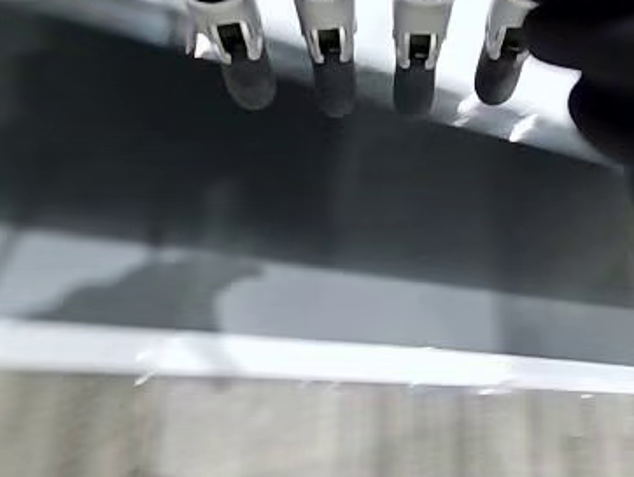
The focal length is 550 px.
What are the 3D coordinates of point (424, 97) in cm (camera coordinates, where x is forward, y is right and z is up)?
(17.0, 3.4, 4.5)

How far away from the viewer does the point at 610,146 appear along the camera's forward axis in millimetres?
63

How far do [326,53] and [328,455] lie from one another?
556 millimetres

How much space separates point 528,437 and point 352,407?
0.257 meters

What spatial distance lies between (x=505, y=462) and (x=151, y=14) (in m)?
0.692

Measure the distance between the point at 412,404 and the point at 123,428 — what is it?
1.056 ft

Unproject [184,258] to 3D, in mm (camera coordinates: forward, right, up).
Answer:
(501, -112, -18)

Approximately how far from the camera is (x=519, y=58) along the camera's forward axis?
0.484 feet

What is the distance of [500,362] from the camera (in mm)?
555

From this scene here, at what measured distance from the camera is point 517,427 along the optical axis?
71.0cm

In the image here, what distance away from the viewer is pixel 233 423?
617mm

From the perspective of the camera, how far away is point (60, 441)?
0.571 m

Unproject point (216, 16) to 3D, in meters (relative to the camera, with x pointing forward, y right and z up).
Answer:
(0.133, -0.023, 0.052)

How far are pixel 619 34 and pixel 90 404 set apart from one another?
24.40 inches

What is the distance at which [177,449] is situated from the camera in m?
0.595

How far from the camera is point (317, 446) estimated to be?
63.1cm

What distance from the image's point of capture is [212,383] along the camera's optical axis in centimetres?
62.5
